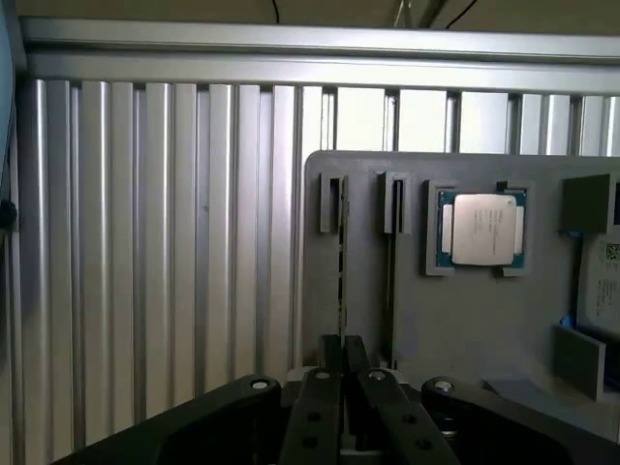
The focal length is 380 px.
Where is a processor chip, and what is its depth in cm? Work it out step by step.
Location: (482, 225)
Edges: (484, 194), (484, 264)
Size in the image = 264 − 194 = 70 px
Real size ≈ 4.2 cm
Distance from the camera = focal length × real size / size in the image = 380 × 4.2 / 70 = 22.8 cm
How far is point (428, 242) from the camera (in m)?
0.23
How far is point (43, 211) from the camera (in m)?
0.24
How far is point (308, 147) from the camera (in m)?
0.24
